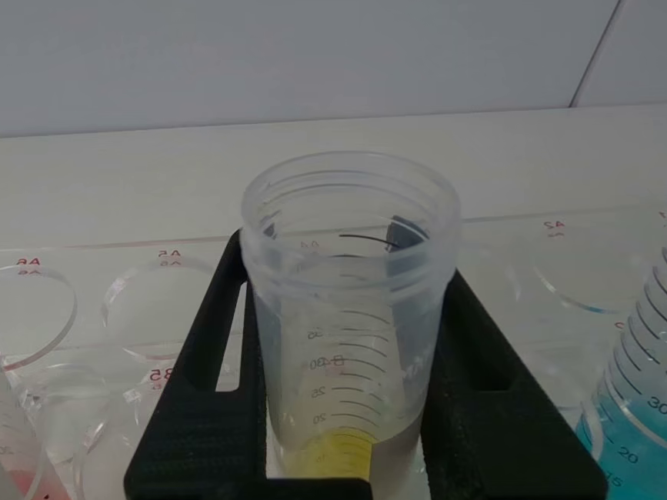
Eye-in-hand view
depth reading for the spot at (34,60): 297 millimeters
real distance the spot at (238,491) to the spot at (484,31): 342 millimeters
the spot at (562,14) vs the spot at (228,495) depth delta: 273 millimeters
